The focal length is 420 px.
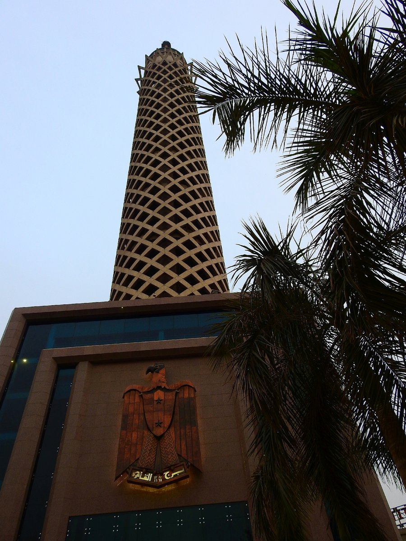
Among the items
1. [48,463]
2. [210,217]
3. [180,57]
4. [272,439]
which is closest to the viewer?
[272,439]

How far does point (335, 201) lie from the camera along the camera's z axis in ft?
16.0

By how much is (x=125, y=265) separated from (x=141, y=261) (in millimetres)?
1243

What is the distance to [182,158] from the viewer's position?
33812 millimetres

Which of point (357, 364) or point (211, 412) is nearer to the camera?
point (357, 364)

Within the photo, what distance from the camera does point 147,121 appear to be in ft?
125

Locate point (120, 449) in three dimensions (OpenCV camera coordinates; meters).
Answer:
(-2.70, 5.86, 13.65)

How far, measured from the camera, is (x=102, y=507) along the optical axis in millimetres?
12828

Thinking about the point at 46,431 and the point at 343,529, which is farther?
the point at 46,431

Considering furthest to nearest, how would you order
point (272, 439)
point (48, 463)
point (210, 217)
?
point (210, 217), point (48, 463), point (272, 439)

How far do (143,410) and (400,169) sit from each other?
1227 cm

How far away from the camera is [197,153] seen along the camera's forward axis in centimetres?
3566

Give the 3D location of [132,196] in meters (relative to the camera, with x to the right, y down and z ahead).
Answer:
(-5.30, -5.61, 31.58)

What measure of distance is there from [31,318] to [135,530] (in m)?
9.94

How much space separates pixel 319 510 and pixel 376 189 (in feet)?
37.7

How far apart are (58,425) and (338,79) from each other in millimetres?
14377

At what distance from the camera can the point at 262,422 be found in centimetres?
665

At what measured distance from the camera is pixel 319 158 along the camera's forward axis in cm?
525

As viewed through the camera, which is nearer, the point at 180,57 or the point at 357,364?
the point at 357,364

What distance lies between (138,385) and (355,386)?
11.6m

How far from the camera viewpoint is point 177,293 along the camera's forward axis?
24.8 m

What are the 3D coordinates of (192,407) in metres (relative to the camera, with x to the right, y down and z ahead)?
(-0.37, 4.86, 14.78)

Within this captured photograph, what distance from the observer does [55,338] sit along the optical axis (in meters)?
18.0
